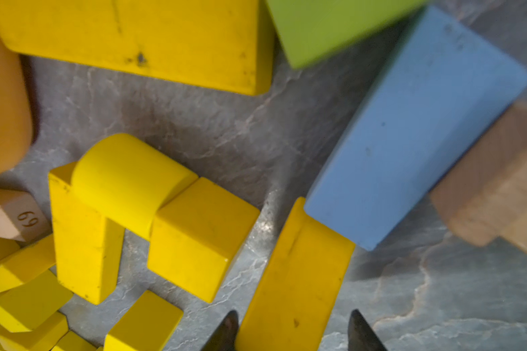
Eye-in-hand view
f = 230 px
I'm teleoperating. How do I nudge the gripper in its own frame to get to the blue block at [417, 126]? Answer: 3.3 cm to the right, 7.7 cm up and 0.1 cm back
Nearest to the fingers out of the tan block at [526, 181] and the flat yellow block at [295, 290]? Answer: The flat yellow block
